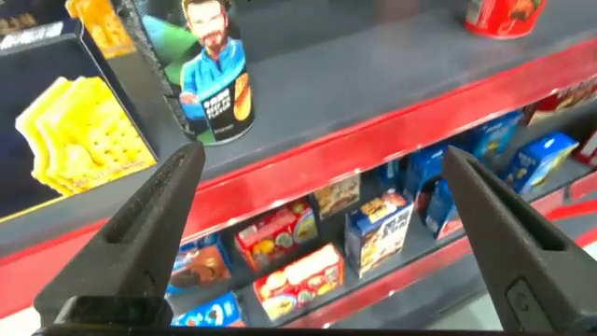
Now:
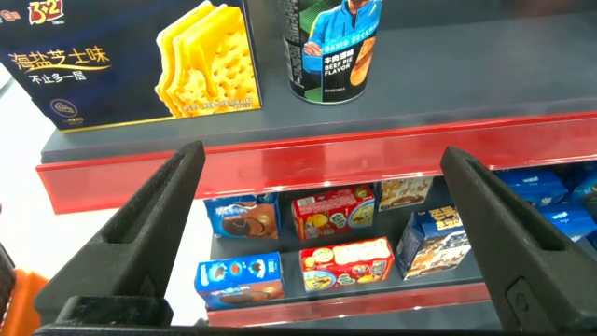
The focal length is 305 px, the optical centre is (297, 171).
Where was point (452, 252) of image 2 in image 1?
[392, 238]
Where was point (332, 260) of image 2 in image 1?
[286, 282]
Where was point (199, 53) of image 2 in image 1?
[70, 129]
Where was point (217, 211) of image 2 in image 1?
hidden
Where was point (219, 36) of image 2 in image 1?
[87, 108]
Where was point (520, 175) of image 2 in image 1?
[429, 153]
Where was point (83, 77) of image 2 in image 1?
out of view
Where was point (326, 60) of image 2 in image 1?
[206, 104]
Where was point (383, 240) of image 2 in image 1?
[329, 246]
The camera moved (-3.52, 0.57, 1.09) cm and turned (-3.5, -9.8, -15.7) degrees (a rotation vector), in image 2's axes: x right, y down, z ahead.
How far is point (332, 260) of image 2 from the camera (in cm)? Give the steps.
Match in image 1: (286, 282)
Lens distortion: small
Corrected for the turn = (286, 282) rotated by (3.5, 9.8, 15.7) degrees = (311, 262)
Parallax in x = 311 − 332 = -21 px
Pixels from centre = 311 − 297 = 14 px
Depth = (focal length × move right − pixels from centre × move ahead) / parallax = (305 × (-3.52) − 14 × 1.09) / (-21) = (-1073.6 − 15.26) / (-21) = -1088.86 / (-21) = 51.9 cm
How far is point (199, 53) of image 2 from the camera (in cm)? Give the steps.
Match in image 1: (70, 129)
Lens distortion: small
Corrected for the turn = (70, 129) rotated by (3.5, 9.8, 15.7) degrees = (159, 67)
Parallax in x = 159 − 199 = -40 px
Pixels from centre = 159 − 297 = -138 px
Depth = (focal length × move right − pixels from centre × move ahead) / parallax = (305 × (-3.52) − (-138) × 1.09) / (-40) = (-1073.6 − (-150.42)) / (-40) = -923.18 / (-40) = 23.1 cm
